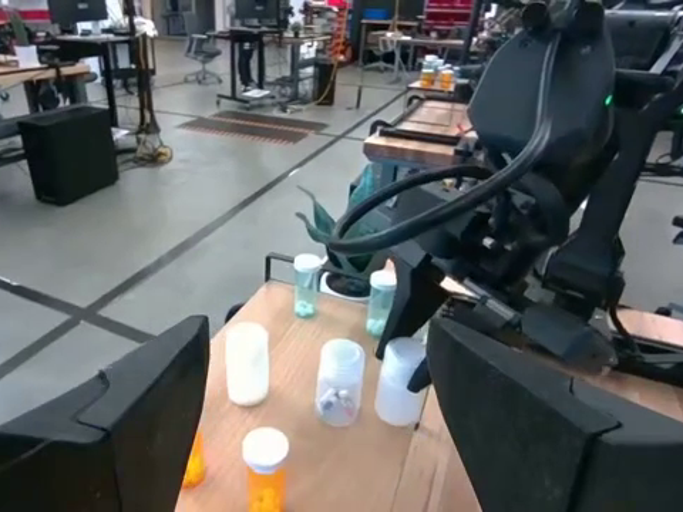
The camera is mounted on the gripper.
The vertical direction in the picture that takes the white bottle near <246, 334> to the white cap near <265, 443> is down.
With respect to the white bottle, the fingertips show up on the right side of the frame.
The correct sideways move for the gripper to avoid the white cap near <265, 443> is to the right.
